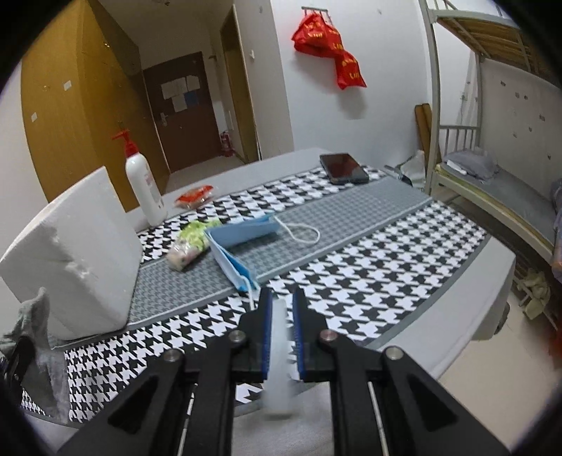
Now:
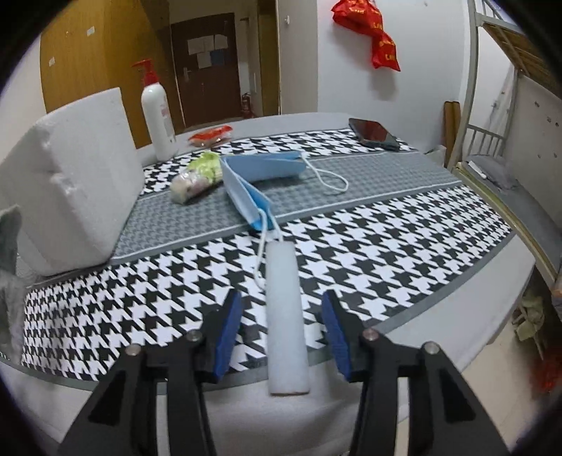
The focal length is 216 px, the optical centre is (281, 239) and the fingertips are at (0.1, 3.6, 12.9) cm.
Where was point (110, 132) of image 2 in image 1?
[105, 214]
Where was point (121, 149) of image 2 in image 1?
[117, 227]
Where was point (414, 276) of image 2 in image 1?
[381, 310]
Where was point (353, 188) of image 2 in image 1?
[325, 235]
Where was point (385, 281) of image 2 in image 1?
[354, 319]
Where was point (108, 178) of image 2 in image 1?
[112, 256]
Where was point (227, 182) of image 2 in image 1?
[213, 251]
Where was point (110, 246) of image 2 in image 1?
[124, 314]
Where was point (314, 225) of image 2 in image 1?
[291, 280]
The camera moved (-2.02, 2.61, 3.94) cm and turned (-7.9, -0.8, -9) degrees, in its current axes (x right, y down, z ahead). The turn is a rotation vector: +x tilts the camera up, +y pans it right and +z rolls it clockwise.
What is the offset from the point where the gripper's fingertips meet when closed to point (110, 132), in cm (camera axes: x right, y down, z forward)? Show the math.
In image 1: (105, 214)
Lens distortion: too large to triangulate
Estimated depth ≈ 17.0 cm
Right of the camera ≈ -20.2 cm
Down from the camera ≈ -12.6 cm
Offset = (right, down, depth) − fingertips = (-20.2, -12.6, 17.0) − (0.1, 3.6, 12.9) = (-20.3, -16.2, 4.1) cm
Between the fingers? no
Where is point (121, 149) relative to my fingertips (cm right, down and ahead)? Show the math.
In image 1: (117, 227)
Lens distortion: too large to triangulate
Estimated depth ≈ 20.0 cm
Right of the camera ≈ -20.4 cm
Down from the camera ≈ -11.5 cm
Offset = (right, down, depth) − fingertips = (-20.4, -11.5, 20.0) − (0.1, 3.6, 12.9) = (-20.5, -15.1, 7.1) cm
Between the fingers? no
